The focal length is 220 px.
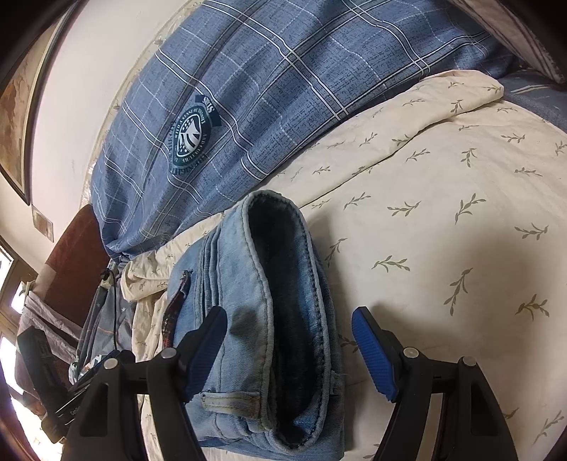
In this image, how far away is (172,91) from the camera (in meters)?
0.299

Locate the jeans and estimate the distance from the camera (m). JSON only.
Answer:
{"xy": [269, 319], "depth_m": 0.112}

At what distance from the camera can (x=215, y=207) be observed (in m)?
0.399

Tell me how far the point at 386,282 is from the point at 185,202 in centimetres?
41.3

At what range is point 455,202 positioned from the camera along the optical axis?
11.2 cm

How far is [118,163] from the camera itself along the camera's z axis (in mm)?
411

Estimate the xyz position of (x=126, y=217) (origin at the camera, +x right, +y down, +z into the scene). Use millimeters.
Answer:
(-475, -96, 508)

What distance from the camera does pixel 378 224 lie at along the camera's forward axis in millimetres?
159

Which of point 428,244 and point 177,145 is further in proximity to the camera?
point 177,145

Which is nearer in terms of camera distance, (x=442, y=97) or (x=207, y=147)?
(x=442, y=97)

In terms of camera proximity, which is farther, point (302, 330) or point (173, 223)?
point (173, 223)

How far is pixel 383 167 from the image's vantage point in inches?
7.21

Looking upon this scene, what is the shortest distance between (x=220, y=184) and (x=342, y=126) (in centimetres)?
22.6

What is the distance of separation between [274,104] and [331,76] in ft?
0.328

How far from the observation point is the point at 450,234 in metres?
0.109

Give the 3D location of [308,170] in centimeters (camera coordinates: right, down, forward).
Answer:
(2.7, -10.3, 26.8)

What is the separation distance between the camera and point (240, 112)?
1.000 feet

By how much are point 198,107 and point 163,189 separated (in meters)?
0.176
